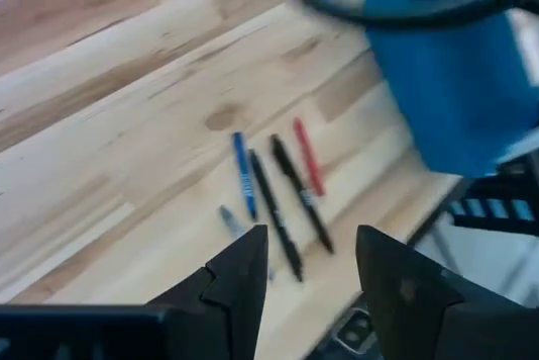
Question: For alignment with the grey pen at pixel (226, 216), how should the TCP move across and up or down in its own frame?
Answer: You'd move 6.9 cm to the left and 7.9 cm down.

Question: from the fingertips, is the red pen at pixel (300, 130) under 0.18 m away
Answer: No

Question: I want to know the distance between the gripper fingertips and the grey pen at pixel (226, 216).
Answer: 21.2 cm in a straight line.

